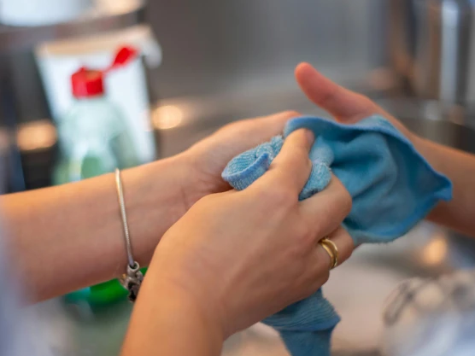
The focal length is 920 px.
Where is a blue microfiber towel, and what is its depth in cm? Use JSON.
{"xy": [369, 220], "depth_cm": 57.7}
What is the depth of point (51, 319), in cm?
70.9
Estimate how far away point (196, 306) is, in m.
0.460
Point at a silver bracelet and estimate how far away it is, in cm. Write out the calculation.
Position in the image: (133, 265)
Endpoints: (116, 168), (133, 301)
Span in pixels = sqrt((133 - 116)^2 + (301 - 168)^2) = 134 px
True span ≈ 8.2 cm
Distance = focal length * true span / span in pixels = 920 * 8.2 / 134 = 56.3 cm
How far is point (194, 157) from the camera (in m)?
0.612
